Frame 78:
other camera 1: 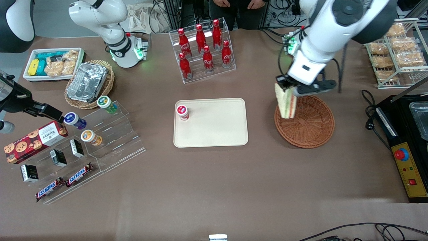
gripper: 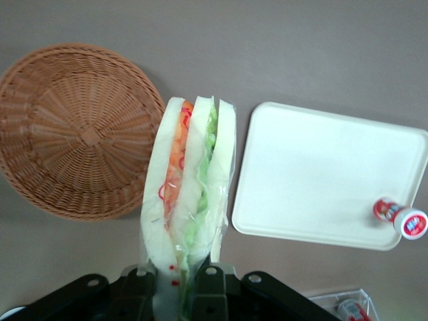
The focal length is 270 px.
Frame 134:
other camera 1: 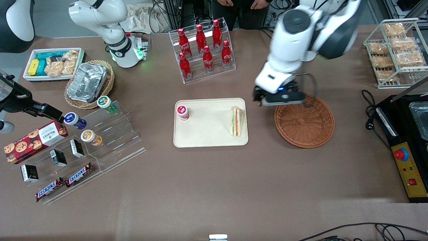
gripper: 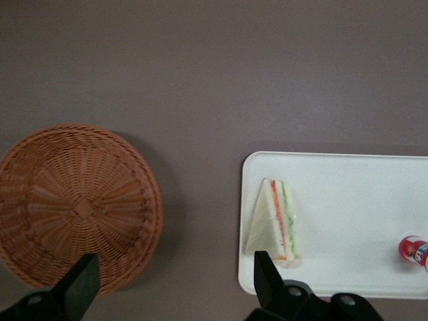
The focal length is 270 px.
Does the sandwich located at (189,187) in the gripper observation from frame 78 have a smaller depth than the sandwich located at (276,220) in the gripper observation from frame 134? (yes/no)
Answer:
yes
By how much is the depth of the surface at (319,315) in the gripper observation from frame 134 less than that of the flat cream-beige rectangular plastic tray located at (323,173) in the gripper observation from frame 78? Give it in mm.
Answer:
441mm
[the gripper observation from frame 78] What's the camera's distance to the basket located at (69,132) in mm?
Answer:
473mm
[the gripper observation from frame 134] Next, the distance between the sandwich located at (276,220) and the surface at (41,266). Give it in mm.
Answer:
418mm
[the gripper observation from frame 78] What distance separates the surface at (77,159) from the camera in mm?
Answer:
481mm
